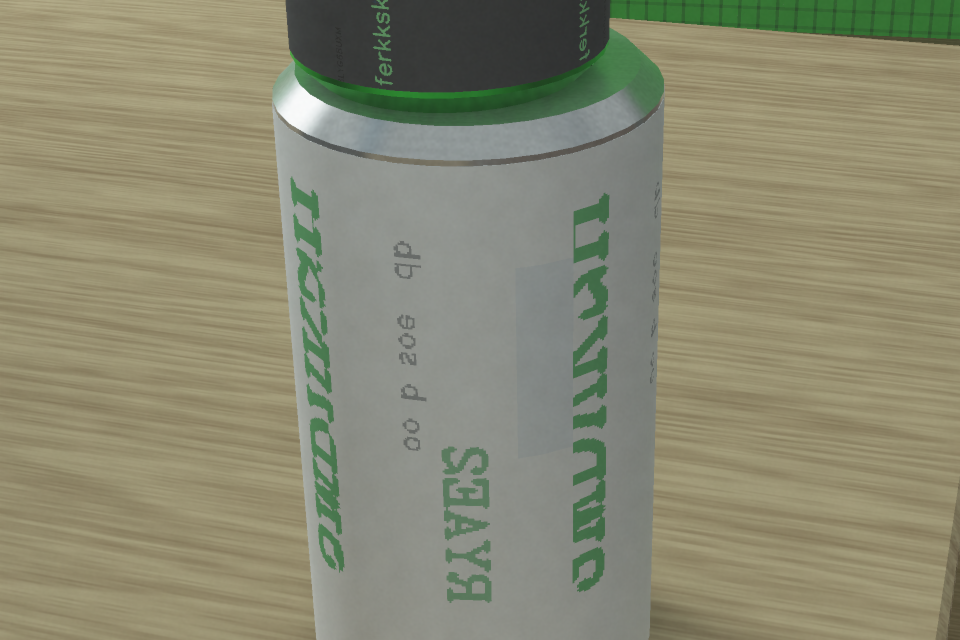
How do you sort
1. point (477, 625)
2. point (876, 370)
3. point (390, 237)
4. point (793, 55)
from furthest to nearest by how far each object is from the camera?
point (793, 55) > point (876, 370) > point (477, 625) > point (390, 237)

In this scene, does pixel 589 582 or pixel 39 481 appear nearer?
pixel 589 582

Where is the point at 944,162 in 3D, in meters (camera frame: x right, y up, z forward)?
(0.145, 0.049, 0.562)

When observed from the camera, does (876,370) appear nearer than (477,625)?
No

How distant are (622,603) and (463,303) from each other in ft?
0.25

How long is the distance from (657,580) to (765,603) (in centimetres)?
2.3

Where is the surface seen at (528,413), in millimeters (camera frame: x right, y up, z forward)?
(8, -15, 297)

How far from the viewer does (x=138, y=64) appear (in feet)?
2.15

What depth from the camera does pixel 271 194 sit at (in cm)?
55.2

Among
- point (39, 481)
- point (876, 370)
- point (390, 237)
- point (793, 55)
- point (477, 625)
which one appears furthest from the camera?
point (793, 55)

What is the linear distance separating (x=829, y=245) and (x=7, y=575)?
0.822 feet

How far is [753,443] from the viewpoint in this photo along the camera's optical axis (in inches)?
16.56

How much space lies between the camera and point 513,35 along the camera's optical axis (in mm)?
272

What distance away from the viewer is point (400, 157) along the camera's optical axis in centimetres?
27.5

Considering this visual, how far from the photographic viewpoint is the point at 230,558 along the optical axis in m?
0.39

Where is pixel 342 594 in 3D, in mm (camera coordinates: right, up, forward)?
(-25, -50, 327)

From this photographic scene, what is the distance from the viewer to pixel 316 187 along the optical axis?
28.8cm

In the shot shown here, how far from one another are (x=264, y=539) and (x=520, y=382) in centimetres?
11.7

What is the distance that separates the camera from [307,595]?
37.3cm

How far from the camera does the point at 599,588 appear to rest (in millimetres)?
322

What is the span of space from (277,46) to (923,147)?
0.24 metres

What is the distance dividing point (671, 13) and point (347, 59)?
2886 millimetres
